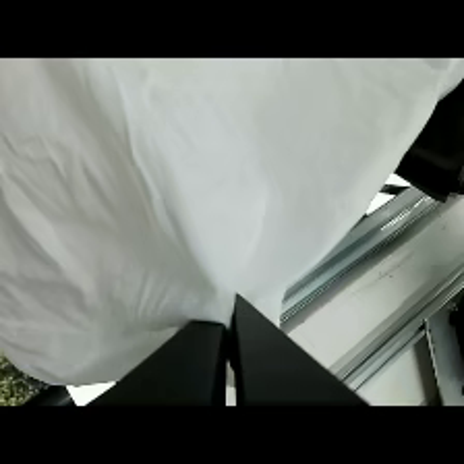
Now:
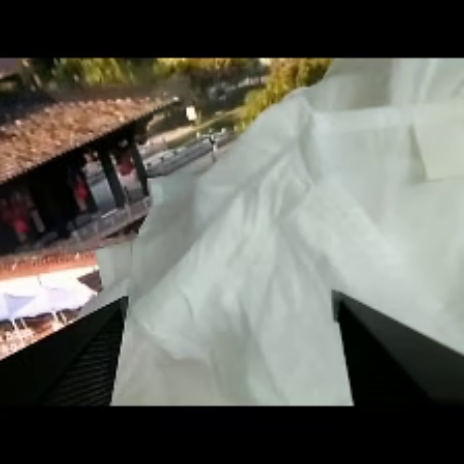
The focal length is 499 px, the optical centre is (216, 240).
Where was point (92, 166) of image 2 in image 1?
out of view
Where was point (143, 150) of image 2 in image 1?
out of view
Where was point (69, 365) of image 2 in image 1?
on the gripper
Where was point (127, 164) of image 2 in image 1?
out of view
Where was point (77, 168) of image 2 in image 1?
out of view
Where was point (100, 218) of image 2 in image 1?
out of view
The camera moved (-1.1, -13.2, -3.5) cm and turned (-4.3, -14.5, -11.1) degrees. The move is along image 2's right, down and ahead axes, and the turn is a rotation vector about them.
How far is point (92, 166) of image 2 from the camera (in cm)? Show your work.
Same point in image 1: out of view, so can't triangulate
Depth by eye ≈ 27.6 cm
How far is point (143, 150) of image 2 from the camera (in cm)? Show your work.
Same point in image 1: out of view, so can't triangulate
Depth by eye ≈ 28.1 cm
